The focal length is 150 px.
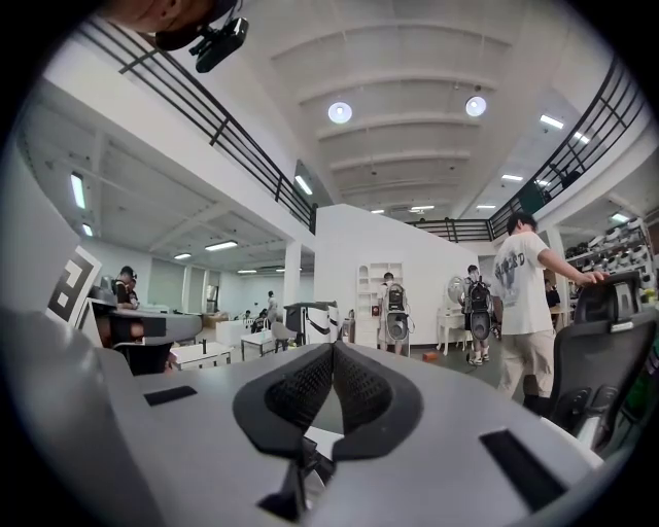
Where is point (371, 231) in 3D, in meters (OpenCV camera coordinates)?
(0.902, -0.845, 3.727)

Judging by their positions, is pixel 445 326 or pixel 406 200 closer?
pixel 445 326

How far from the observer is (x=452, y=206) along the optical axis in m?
6.40

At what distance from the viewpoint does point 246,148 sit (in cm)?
206.7

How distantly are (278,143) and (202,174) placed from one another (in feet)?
8.77

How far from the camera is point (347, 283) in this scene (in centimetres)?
360.3

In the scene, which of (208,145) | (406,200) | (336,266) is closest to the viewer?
(208,145)

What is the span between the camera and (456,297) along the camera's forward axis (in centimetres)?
288.1

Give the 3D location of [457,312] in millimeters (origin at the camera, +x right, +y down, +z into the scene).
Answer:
(2575, 984, 2691)

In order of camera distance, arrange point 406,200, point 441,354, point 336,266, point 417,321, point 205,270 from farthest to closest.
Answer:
point 406,200
point 205,270
point 336,266
point 417,321
point 441,354

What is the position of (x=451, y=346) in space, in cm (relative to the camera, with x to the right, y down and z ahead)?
(256.3, 177.7, 271.4)

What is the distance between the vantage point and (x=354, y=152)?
4.97 meters

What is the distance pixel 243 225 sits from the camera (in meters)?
3.05

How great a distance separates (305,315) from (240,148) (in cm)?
302.8

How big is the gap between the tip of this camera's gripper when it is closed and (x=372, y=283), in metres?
3.34

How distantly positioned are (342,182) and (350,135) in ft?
7.28

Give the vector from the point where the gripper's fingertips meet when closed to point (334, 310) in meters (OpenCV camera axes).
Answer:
(-0.001, 0.891, 3.088)

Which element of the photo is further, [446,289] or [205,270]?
[205,270]

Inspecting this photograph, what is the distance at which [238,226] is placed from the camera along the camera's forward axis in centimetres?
306.1

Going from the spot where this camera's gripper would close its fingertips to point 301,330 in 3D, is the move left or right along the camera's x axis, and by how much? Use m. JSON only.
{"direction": "left", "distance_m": 0.516}

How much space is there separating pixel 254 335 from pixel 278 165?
3.62 m

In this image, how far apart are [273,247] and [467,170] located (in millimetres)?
7665

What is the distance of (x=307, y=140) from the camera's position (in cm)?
400.9

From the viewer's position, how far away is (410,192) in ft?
21.04

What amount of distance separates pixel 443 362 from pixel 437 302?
1.30 meters

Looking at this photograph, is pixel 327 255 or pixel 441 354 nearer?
pixel 441 354

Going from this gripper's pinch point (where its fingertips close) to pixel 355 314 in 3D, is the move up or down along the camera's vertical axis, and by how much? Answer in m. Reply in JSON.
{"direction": "down", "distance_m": 1.023}
